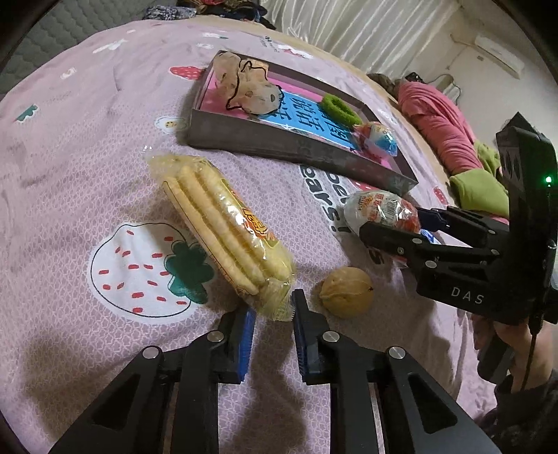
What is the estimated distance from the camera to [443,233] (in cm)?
23.5

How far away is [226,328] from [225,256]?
0.031 meters

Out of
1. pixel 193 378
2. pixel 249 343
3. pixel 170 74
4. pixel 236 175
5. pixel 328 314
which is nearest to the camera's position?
pixel 193 378

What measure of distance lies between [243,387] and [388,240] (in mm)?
129

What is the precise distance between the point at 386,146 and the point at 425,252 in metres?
0.202

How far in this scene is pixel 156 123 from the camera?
0.155 metres

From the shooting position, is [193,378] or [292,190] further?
[292,190]

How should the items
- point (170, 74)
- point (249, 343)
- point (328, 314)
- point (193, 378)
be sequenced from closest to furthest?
1. point (193, 378)
2. point (249, 343)
3. point (328, 314)
4. point (170, 74)

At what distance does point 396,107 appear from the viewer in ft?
2.494

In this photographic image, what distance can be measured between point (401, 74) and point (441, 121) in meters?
2.537

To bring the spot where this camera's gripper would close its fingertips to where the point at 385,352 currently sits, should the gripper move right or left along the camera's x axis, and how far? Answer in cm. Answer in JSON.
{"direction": "right", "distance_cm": 4.1}

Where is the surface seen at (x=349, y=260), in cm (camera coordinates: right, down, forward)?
(5.7, 1.6, 15.9)

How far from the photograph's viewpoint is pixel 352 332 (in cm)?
12.7

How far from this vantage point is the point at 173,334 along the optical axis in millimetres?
89

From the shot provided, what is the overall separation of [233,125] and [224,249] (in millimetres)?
122

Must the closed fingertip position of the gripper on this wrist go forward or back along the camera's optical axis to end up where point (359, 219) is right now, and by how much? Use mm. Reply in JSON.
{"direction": "forward", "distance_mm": 28}

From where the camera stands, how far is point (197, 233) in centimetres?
9.2

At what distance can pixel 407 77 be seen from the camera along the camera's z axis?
1.956m

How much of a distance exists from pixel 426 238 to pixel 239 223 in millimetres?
118

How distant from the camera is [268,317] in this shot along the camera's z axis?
3.61 inches

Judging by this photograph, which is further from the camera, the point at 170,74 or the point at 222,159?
the point at 170,74

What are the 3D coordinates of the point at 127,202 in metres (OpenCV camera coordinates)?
(-0.092, -0.023, 0.110)

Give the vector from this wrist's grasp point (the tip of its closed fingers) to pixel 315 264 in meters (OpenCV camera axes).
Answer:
(0.027, -0.018, 0.015)

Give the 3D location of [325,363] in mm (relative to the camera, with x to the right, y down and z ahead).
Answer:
(18, 44, 66)

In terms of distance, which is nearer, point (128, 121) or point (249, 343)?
point (249, 343)

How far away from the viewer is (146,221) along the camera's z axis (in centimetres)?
11.1

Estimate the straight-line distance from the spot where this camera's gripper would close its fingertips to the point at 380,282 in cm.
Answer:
9.0
